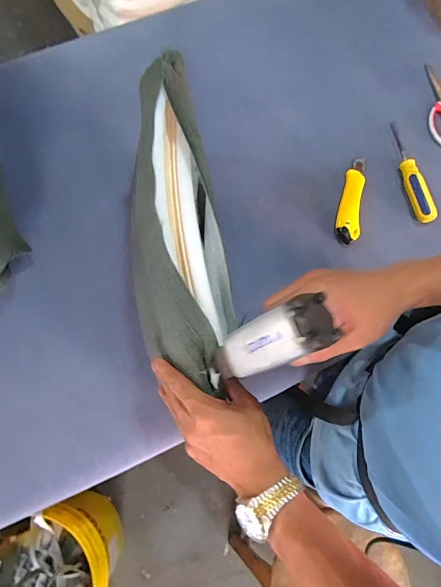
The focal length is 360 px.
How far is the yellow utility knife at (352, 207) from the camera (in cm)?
62.0
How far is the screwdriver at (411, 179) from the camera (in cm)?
62.8
